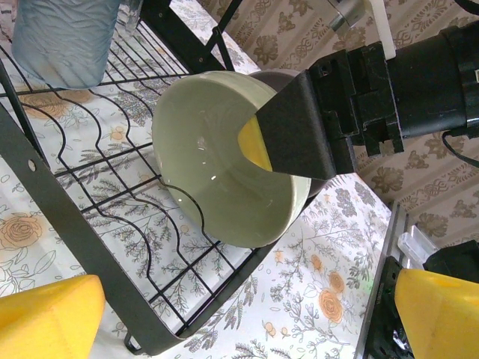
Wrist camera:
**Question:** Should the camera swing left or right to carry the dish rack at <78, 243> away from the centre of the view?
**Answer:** right

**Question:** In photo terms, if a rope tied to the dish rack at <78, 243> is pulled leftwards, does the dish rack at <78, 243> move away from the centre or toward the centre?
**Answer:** away from the centre

